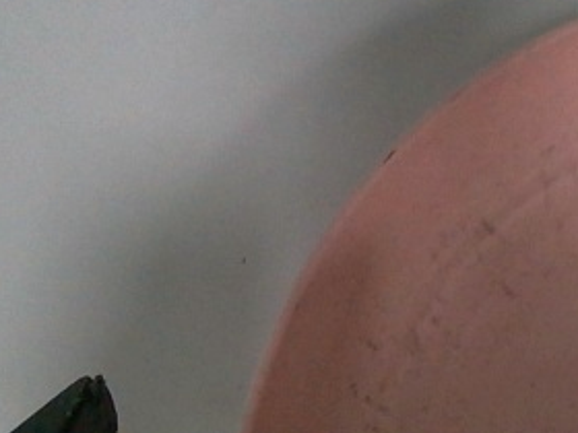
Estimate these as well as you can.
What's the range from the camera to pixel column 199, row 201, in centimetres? It's roughly 19.8 centimetres from the lens.
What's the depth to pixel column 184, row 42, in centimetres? It's about 21.3 centimetres away.
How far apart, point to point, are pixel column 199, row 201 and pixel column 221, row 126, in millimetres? About 20 millimetres apart.
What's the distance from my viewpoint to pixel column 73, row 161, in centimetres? Estimated at 20.6 centimetres.
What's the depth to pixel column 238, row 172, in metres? Close to 0.199 metres.
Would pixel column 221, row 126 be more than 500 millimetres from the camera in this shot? no
